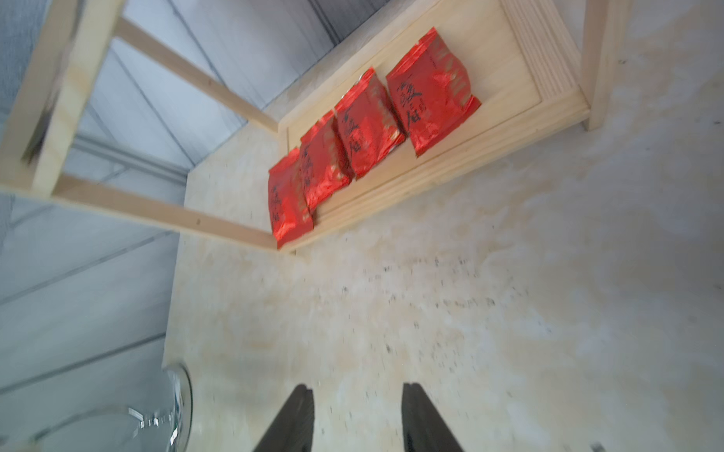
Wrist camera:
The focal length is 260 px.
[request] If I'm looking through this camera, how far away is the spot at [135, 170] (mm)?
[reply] 585 millimetres
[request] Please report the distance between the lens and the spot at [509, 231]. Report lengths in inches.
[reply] 7.5 inches
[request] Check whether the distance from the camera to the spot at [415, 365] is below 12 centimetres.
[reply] No
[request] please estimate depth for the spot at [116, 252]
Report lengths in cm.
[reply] 52.3 centimetres
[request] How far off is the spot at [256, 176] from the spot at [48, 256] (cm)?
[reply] 40.2 centimetres
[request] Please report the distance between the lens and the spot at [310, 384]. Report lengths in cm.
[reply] 26.5 centimetres
